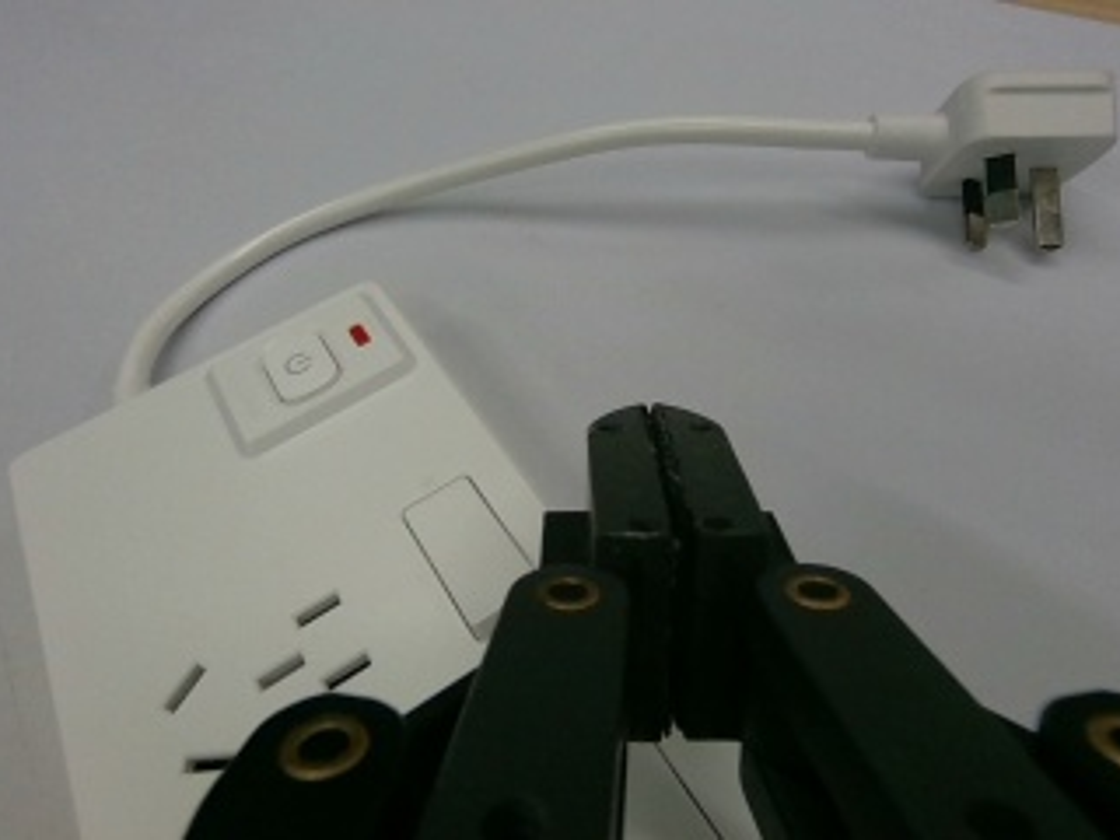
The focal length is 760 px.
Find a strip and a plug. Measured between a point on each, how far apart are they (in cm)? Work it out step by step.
Strip: at (264, 579), depth ≈ 13.0 cm
Plug: at (1013, 141), depth ≈ 17.3 cm
Gap across the image ≈ 17.8 cm
Depth gap = 17.3 - 13.0 = 4.3 cm
Straight-line distance = √(gap across the image² + depth gap²) = √(17.8² + 4.3²) = 18.3 cm
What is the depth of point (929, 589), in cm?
14.1
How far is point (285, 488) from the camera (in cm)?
14.1
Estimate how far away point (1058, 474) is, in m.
0.152
